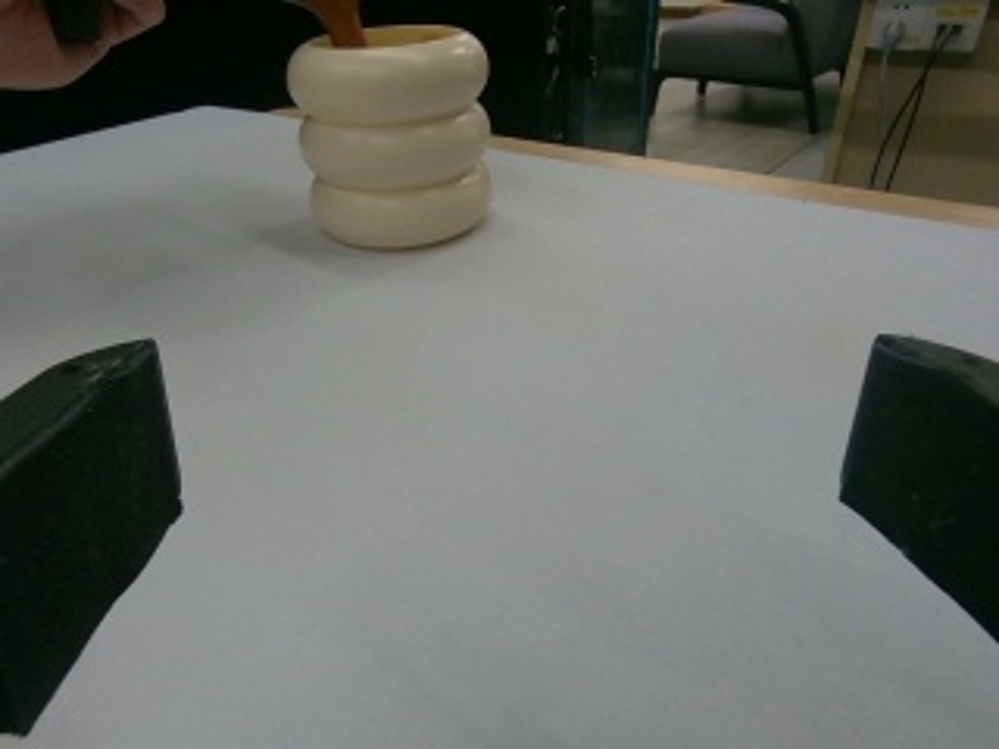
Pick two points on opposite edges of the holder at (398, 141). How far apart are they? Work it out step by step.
Real span ≈ 9.7 cm
Edge pixels: (301, 124), (488, 124)
Span in the image = 488 − 301 = 187 px
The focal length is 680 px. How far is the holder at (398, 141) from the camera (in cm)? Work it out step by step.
Depth = focal length × real span / span in the image = 680 × 9.7 / 187 = 35.3 cm
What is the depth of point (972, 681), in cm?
14.6
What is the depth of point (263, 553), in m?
0.19
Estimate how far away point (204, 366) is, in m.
0.28
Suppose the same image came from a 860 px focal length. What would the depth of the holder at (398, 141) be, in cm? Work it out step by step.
Depth = focal length × real span / span in the image = 860 × 9.7 / 187 = 44.6 cm
